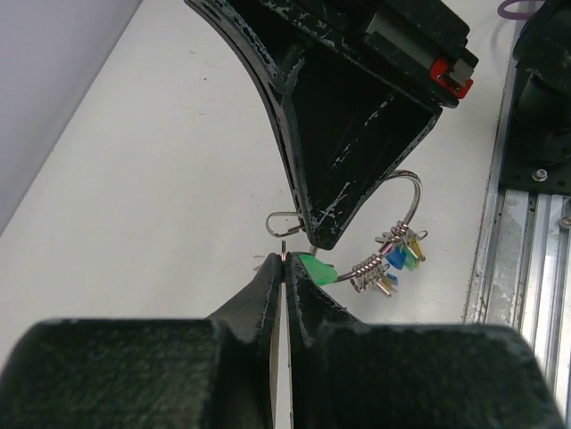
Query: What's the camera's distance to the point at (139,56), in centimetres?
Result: 66.5 cm
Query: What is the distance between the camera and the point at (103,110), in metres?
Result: 0.635 m
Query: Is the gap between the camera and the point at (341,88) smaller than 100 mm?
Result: No
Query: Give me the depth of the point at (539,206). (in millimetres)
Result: 362 mm
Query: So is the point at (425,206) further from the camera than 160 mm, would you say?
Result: Yes
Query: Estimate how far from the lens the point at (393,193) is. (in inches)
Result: 16.2 in
